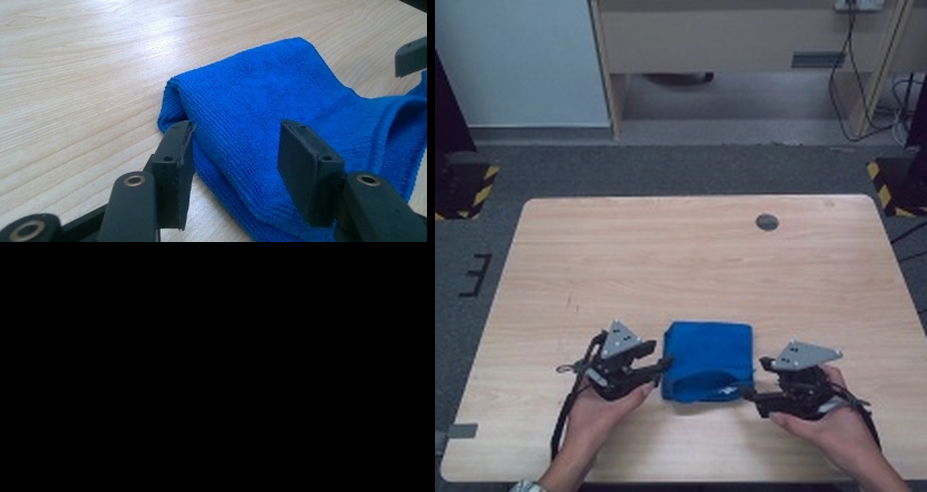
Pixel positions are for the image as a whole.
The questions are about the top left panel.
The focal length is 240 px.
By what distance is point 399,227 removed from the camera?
5.2 centimetres

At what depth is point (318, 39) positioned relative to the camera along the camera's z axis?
0.931ft

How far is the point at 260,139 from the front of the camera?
149 mm

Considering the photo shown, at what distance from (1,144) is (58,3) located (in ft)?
0.568

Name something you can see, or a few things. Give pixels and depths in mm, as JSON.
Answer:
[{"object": "cloth", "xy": [288, 93], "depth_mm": 184}]

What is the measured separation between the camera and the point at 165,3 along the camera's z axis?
0.281 m

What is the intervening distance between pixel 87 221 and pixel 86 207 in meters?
0.079

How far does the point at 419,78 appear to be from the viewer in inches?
10.39

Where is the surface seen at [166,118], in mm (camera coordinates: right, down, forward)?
(-31, -1, 162)

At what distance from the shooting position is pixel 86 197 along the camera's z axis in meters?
0.133

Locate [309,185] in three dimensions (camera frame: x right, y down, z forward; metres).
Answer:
(0.031, 0.021, 0.077)

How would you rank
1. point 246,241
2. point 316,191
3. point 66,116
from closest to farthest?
point 316,191, point 246,241, point 66,116

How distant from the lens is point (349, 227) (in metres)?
0.067

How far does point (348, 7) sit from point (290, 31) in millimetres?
144

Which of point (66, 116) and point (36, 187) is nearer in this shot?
point (36, 187)

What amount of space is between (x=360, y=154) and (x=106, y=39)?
22.1cm

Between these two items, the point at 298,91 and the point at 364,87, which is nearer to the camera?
the point at 298,91

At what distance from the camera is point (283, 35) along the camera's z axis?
27.8 centimetres
